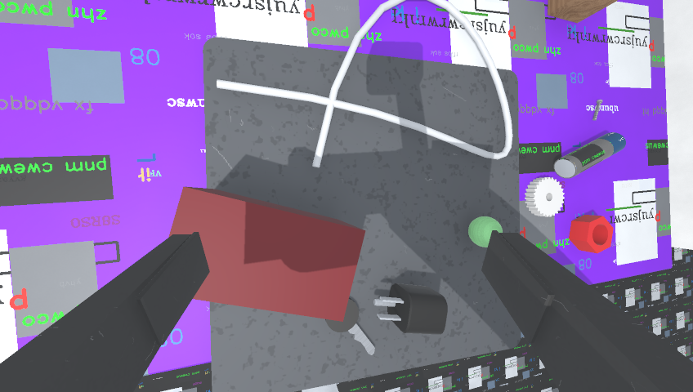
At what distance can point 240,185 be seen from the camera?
198 millimetres

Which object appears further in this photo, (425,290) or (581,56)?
(581,56)

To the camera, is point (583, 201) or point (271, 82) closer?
point (271, 82)

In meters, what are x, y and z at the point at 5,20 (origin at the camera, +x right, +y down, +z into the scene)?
(-0.205, -0.105, 0.166)

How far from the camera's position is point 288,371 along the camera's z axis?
20.7cm

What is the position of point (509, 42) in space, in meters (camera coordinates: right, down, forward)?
(0.153, -0.144, 0.259)

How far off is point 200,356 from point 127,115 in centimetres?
17.2

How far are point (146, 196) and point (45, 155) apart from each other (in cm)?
6.0

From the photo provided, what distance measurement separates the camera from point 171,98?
0.619 feet

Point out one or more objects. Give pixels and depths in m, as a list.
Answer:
- nut [585,230]: 0.266 m
- battery [589,155]: 0.259 m
- block [270,254]: 0.137 m
- charger [415,309]: 0.192 m
- ball [483,230]: 0.224 m
- gear [544,197]: 0.259 m

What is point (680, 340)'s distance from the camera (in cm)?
152.9

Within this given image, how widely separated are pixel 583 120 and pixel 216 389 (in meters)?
0.406

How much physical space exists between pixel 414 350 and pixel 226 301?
0.568 ft

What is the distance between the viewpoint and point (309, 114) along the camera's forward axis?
210 millimetres

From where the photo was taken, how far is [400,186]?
0.229 metres

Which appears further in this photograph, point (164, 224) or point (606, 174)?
point (606, 174)

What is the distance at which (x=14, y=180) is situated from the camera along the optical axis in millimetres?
168

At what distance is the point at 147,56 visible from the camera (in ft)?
0.607
